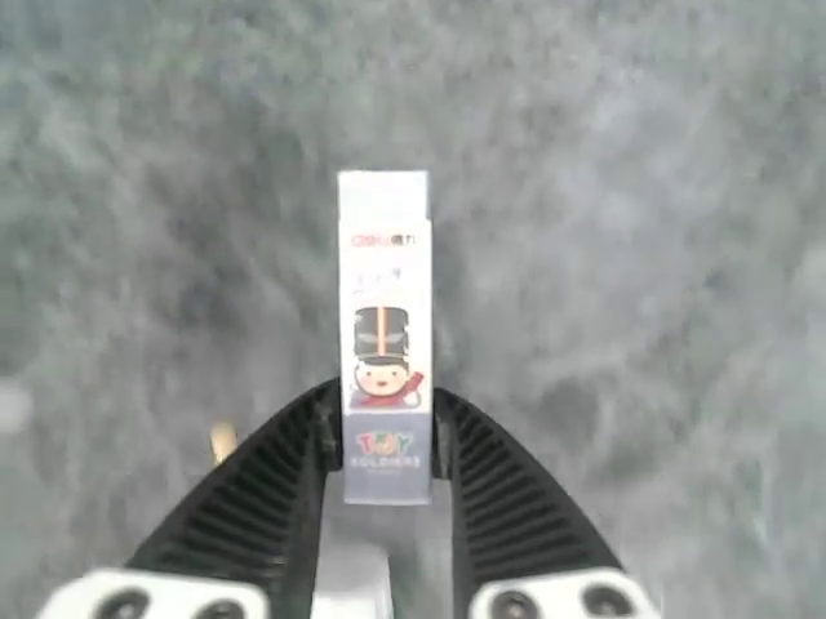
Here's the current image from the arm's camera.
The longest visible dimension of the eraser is 7 cm.
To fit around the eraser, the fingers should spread 2 cm.
